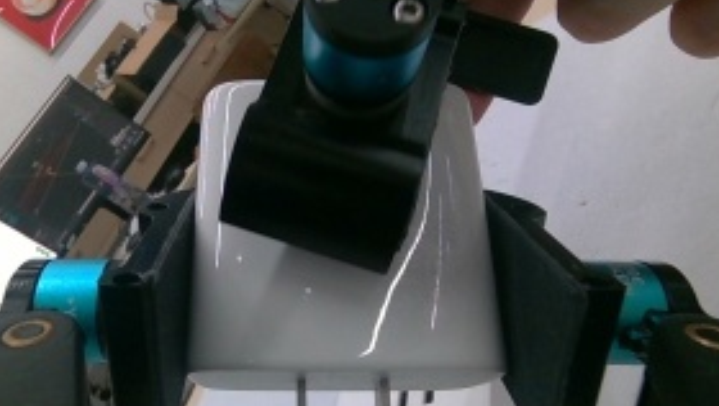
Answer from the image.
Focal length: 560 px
<question>Assess if pixel (91, 34) is at a larger distance from the camera than the charger at (332, 294). (Y/N)</question>
<answer>Y</answer>
<question>Need the camera-distance difference: pixel (563, 163) minus pixel (139, 402).</question>
<answer>222 mm</answer>
<question>Is the separation between pixel (165, 93) and the camera under 6000 mm? (Y/N)</question>
<answer>Y</answer>
<question>how far away is pixel (563, 163) from the charger at (332, 294)</question>
<answer>229 mm</answer>
<question>how about pixel (191, 132), is it farther than 1900 mm from the camera
(Y/N)</question>
<answer>Y</answer>
<question>I need to know which is nearer the camera, pixel (111, 299) or pixel (581, 50).</question>
<answer>Pixel (111, 299)</answer>
